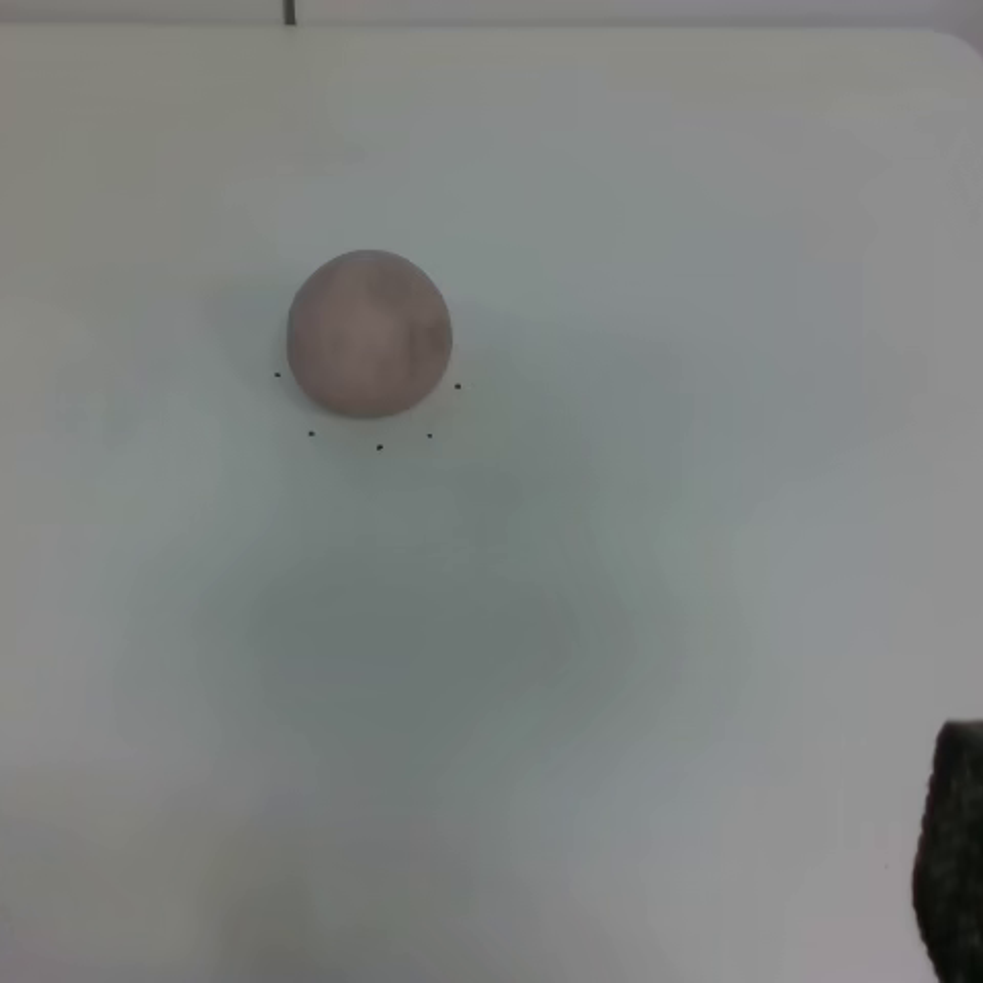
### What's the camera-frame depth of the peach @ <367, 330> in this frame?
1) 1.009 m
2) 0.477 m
2

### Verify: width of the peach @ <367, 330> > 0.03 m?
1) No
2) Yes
2

